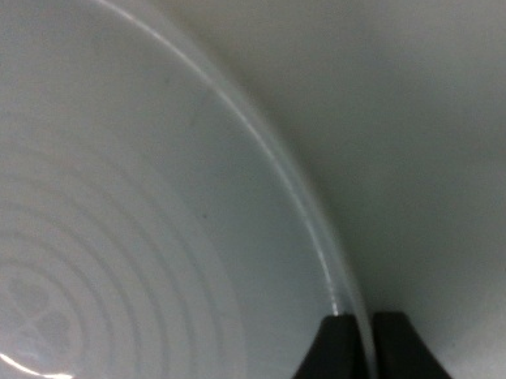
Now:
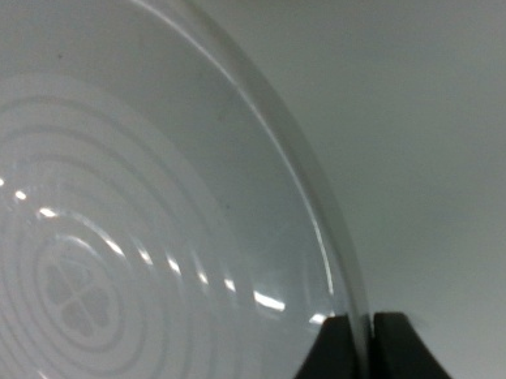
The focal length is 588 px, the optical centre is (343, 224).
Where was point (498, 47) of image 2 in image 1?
out of view
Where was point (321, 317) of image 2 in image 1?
moved
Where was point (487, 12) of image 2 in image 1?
out of view
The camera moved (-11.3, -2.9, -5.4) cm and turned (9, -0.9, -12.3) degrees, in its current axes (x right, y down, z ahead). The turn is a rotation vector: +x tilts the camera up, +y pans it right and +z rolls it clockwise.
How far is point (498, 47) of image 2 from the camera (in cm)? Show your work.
In image 1: out of view, so can't triangulate
Depth by eye: about 19.0 cm
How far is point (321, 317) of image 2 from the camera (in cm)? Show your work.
In image 1: it moved, so can't triangulate
Depth by eye: about 12.1 cm
